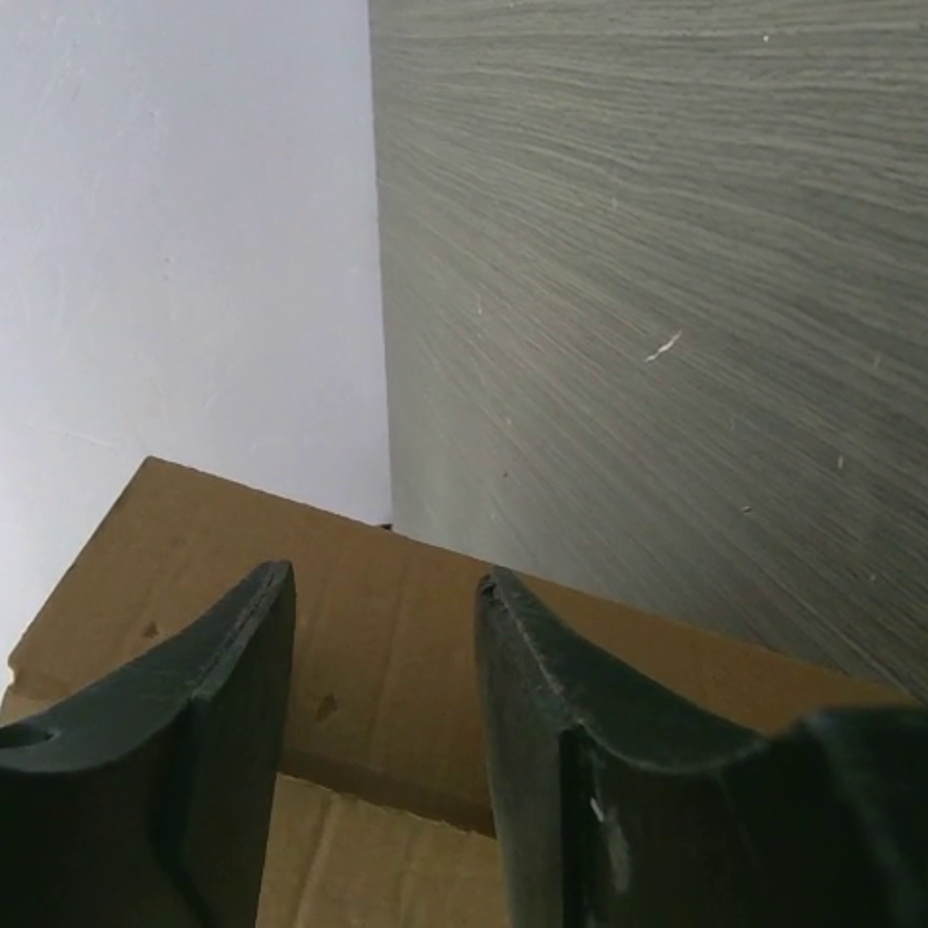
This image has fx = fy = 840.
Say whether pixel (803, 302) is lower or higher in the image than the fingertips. higher
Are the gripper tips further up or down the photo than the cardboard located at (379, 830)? up
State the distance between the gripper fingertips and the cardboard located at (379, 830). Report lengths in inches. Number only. 1.7
